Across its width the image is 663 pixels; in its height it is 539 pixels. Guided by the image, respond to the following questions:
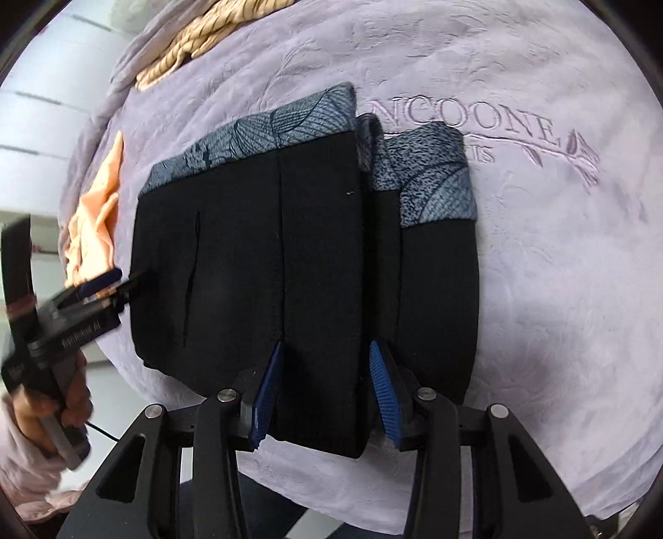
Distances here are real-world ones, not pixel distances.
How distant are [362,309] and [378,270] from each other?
0.020 m

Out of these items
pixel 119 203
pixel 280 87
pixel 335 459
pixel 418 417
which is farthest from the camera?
pixel 119 203

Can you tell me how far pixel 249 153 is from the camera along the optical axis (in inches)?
5.70

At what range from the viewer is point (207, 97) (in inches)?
10.26

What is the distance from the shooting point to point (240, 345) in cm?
14.6

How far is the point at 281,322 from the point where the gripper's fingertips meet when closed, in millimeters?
30

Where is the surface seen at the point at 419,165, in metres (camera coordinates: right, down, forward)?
(0.047, -0.060, 0.117)

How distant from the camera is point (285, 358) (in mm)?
129

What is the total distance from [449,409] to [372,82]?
0.239m

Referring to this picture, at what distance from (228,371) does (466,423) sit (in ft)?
0.453

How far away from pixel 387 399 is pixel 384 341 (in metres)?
0.037

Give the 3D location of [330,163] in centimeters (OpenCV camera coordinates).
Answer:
(0.1, -6.2, 12.4)

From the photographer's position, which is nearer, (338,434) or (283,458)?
(338,434)

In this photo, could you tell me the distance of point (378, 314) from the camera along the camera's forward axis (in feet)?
0.397

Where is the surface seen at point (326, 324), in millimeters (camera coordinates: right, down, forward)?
(-1, 21, 123)

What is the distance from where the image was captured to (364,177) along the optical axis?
12.3 centimetres

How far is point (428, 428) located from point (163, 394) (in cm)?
32.8

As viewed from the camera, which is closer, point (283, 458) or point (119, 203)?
point (283, 458)

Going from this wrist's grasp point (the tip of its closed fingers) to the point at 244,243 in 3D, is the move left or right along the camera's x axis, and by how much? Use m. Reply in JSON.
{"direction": "left", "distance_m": 0.053}

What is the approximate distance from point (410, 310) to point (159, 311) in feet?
0.664

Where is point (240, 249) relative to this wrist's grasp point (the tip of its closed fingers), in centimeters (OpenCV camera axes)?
(-5.5, -5.6, 2.1)

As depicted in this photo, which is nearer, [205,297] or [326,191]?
[326,191]

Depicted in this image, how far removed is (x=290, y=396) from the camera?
0.413 feet

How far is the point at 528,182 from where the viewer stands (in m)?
0.128

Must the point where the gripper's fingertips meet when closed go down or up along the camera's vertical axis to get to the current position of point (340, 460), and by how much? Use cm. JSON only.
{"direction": "down", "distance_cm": 9.5}

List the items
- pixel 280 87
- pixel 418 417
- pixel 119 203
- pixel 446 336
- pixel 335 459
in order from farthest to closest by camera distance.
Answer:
pixel 119 203
pixel 280 87
pixel 335 459
pixel 446 336
pixel 418 417

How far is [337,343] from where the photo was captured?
0.395 ft
